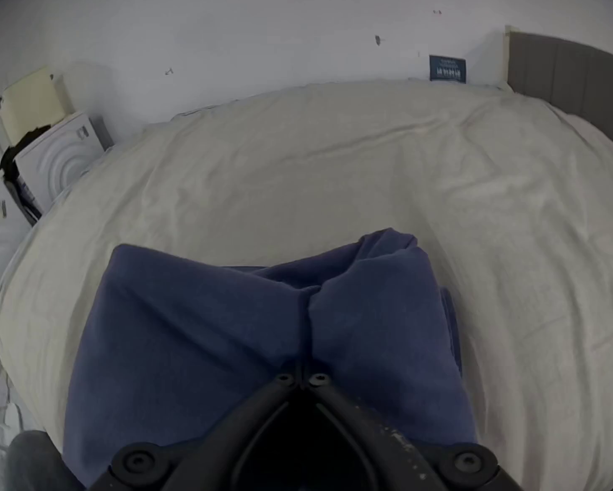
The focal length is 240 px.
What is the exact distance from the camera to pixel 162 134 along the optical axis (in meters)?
0.645

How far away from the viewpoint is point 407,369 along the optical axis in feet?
0.254

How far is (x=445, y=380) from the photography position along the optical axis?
75mm

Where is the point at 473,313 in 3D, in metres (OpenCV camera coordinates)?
(0.098, 0.038, 0.113)

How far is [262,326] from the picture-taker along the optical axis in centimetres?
10.4

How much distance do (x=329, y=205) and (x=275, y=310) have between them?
118 millimetres

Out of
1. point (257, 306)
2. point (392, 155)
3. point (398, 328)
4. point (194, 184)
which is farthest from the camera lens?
point (194, 184)

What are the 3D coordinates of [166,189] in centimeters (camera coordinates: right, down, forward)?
(-19.0, -7.8, 28.4)

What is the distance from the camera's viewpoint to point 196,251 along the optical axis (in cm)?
19.0

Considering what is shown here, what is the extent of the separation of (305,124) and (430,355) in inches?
14.61

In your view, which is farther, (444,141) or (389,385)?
(444,141)

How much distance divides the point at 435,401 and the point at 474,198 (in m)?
0.181

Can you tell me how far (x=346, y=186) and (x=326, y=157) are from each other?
0.209 feet

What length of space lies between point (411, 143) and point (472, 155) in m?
0.078

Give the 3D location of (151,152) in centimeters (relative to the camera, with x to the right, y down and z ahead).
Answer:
(-37.3, -23.1, 47.3)

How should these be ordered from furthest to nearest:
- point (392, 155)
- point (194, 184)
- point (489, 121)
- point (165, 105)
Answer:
point (165, 105)
point (489, 121)
point (194, 184)
point (392, 155)

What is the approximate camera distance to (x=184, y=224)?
219 mm

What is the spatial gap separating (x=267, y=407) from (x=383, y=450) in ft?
0.131

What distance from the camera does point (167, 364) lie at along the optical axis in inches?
3.79

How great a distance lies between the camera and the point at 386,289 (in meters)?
0.092

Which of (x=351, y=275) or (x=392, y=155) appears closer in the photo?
(x=351, y=275)

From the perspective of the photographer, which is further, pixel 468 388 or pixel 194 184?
pixel 194 184

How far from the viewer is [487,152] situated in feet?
0.741
